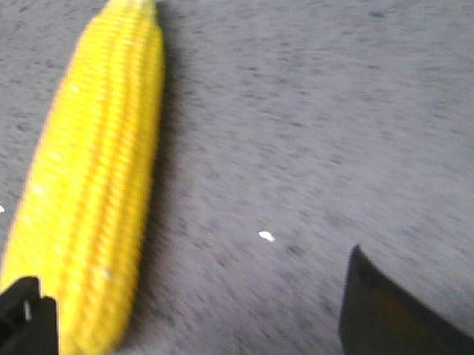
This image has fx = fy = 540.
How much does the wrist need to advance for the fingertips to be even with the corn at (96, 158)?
about 10.5 centimeters
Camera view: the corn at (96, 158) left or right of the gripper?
left
